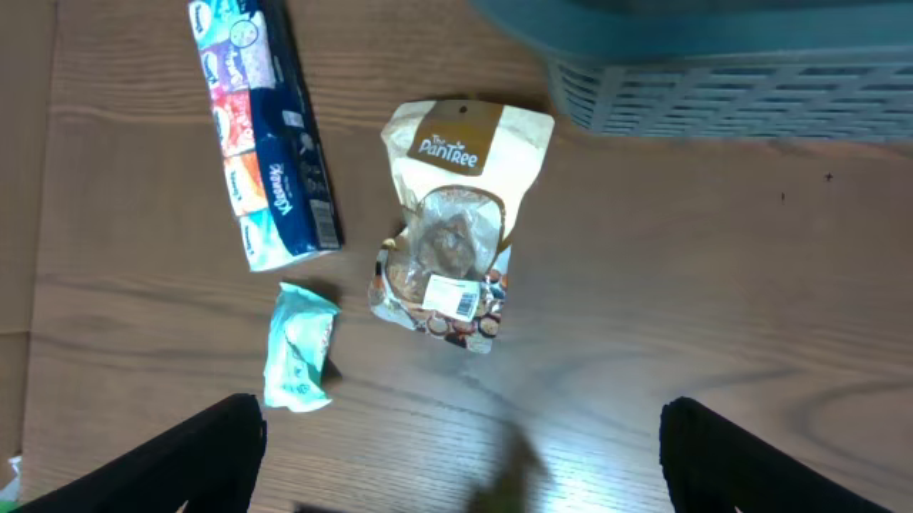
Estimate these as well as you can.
Input: Suppose the camera sits at the origin with axes x right, y down, z forward. Where, in cm, is the beige PanTree pouch?
Output: [0.6, -9.5, 39.0]
Input: From the spot where the gripper fingertips meet, where is the small teal packet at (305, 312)? I want three numbers in cm, along the camera axes x right, y down, z forward.
Output: [-14.0, 1.7, 32.9]
